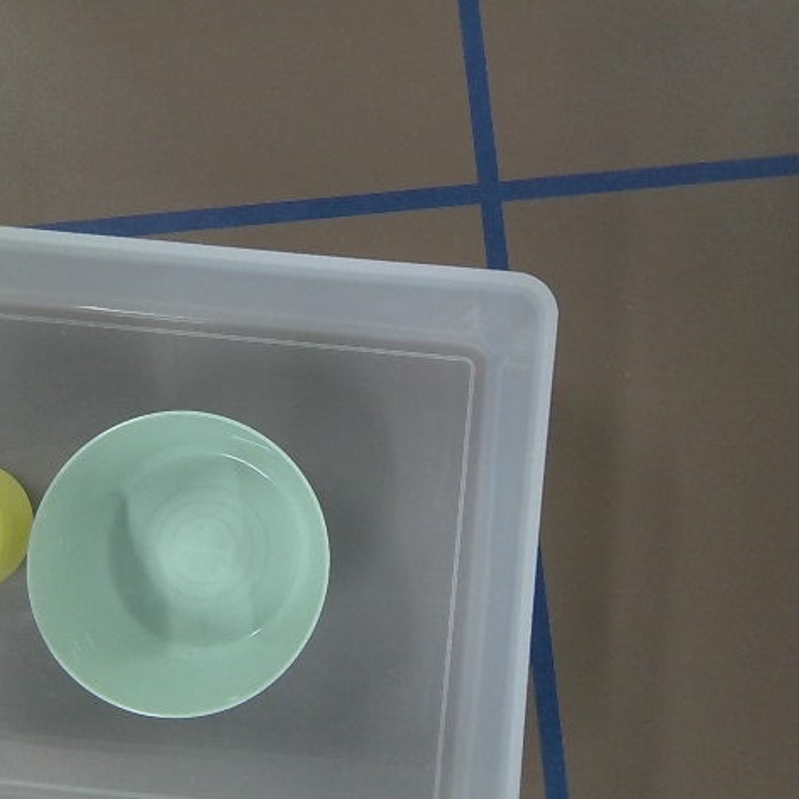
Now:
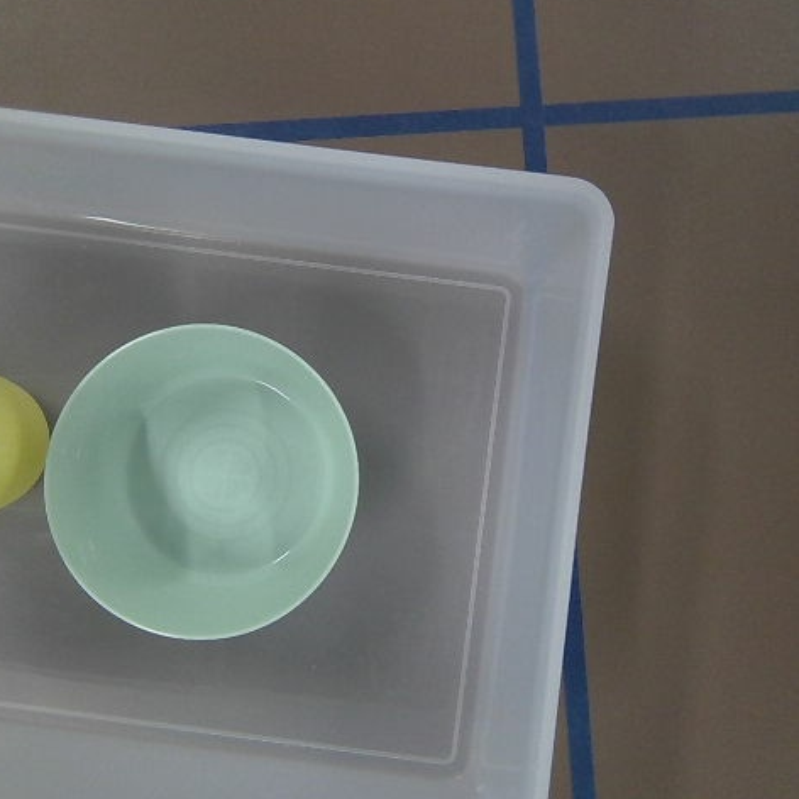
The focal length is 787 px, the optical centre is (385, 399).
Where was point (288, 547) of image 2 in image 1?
[267, 618]
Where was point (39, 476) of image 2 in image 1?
[23, 559]
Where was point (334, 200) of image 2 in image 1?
[297, 291]
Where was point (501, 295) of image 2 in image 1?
[466, 365]
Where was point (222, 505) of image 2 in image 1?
[202, 578]
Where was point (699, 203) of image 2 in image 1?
[653, 271]
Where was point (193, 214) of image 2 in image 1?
[166, 301]
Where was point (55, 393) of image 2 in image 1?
[38, 475]
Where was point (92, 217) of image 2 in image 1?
[70, 303]
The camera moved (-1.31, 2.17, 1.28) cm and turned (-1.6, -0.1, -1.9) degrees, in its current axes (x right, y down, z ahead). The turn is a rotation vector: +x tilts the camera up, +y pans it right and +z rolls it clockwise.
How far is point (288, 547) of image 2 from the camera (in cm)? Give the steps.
In image 1: (267, 618)
Lens distortion: small
Without the rotation = (267, 618) rotated by (1.6, 0.1, 1.9) degrees = (262, 590)
Disparity in y = 590 - 547 = 43 px
Pixels from centre = 590 - 399 = 191 px
Depth = (focal length * move down - pixels from centre * move ahead) / disparity = (787 * 2.17 - 191 * 1.28) / 43 = (1707.79 - 244.48) / 43 = 1463.31 / 43 = 34.0 cm
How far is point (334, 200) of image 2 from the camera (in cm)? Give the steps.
In image 1: (297, 291)
Lens distortion: small
Without the rotation = (297, 291) rotated by (1.6, 0.1, 1.9) degrees = (302, 266)
Disparity in y = 266 - 200 = 66 px
Pixels from centre = 266 - 399 = -133 px
Depth = (focal length * move down - pixels from centre * move ahead) / disparity = (787 * 2.17 - (-133) * 1.28) / 66 = (1707.79 - (-170.24)) / 66 = 1878.03 / 66 = 28.5 cm
